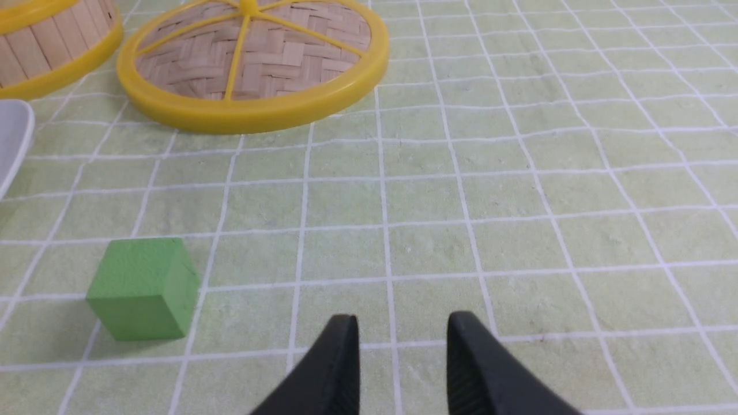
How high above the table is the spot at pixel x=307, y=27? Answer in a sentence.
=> The spot at pixel x=307, y=27 is 0.028 meters above the table.
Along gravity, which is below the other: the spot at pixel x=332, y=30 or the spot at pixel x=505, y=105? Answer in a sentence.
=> The one that's lower is the spot at pixel x=505, y=105.
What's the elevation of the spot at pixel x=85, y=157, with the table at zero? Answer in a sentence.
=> Relative to the table, the height of the spot at pixel x=85, y=157 is 0.000 meters.
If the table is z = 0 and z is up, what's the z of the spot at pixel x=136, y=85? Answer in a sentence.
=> Relative to the table, the height of the spot at pixel x=136, y=85 is 0.016 meters.
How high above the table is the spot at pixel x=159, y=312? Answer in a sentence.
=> Relative to the table, the height of the spot at pixel x=159, y=312 is 0.021 meters.
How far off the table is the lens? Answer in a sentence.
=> The lens's height over the table is 0.216 meters.
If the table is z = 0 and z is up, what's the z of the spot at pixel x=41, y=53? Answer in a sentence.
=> The spot at pixel x=41, y=53 is 0.030 meters above the table.
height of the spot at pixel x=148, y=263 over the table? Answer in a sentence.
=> The spot at pixel x=148, y=263 is 0.035 meters above the table.
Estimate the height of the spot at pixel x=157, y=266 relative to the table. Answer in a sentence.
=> The spot at pixel x=157, y=266 is 0.035 meters above the table.
